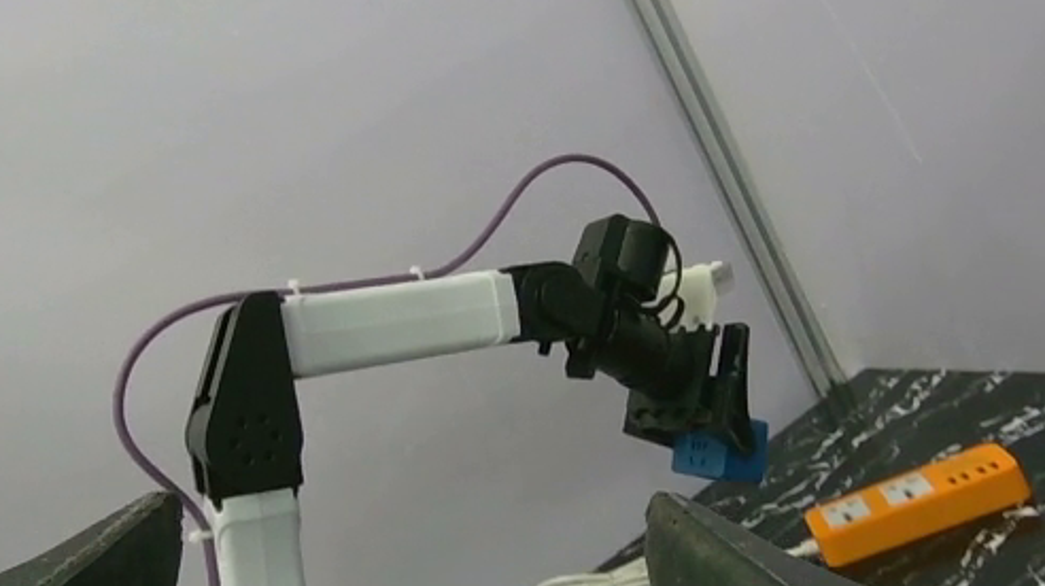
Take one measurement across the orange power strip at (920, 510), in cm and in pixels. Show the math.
Real size ≈ 5.0 cm
Edges: (907, 475), (928, 533)
Apparent size = √((928 − 907)² + (533 − 475)²) = 62 px
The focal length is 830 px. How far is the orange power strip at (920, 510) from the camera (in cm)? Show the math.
Depth = focal length × real size ÷ apparent size = 830 × 5.0 ÷ 62 = 66.9 cm
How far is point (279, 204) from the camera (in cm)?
84.6
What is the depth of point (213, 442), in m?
0.51
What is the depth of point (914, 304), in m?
0.87
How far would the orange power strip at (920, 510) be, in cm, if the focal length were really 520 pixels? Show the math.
Depth = focal length × real size ÷ apparent size = 520 × 5.0 ÷ 62 = 41.9 cm
